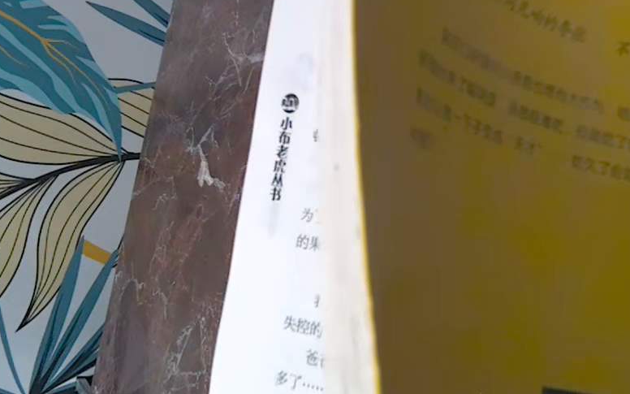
Q1. Find the depth of the yellow paperback located at (551, 166). A rough figure will do. Write numbers in words.
A1. One hundred twenty-three millimetres.

Q2. how much behind point (541, 314) is point (49, 74)
A rough figure will do. Write numbers in words.
A2. Five hundred seventy-six millimetres.

Q3. Given point (125, 311) and point (119, 1), return the one closer to the camera.
A3. Point (125, 311).

Q4. How far is point (400, 328) from me, looking through this camera? A rough figure will do. Write numbers in words.
A4. One hundred two millimetres.

Q5. Point (590, 126) is it farther from camera than point (145, 126)?
A5. No.

